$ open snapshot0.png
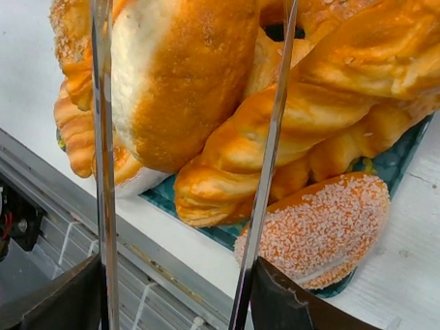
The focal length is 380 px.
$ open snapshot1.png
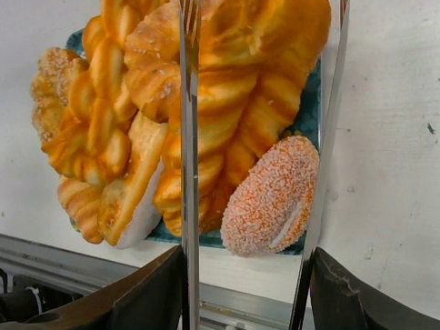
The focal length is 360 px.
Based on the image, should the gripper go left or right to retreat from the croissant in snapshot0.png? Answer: left
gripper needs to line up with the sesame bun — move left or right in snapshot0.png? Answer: right
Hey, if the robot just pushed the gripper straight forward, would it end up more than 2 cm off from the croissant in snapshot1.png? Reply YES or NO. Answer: YES
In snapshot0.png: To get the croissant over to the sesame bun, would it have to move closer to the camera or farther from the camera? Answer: farther
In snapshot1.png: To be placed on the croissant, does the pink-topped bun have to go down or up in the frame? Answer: up
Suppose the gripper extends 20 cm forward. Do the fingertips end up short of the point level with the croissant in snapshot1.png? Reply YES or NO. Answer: NO
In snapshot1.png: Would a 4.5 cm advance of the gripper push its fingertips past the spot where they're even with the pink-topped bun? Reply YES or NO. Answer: NO
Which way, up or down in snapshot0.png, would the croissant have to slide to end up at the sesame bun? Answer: down
